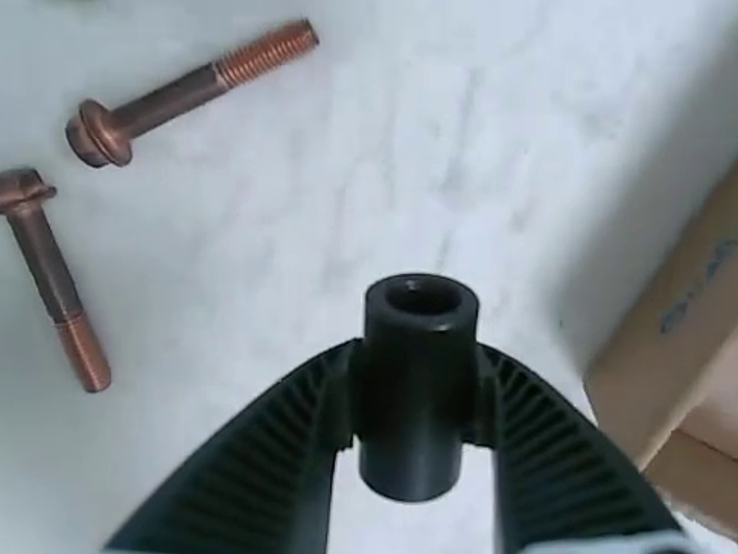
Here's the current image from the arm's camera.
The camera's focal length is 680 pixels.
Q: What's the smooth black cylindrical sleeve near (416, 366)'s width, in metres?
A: 0.022 metres
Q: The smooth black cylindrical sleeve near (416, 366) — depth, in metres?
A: 0.117 metres
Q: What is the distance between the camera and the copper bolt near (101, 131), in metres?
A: 0.190 metres
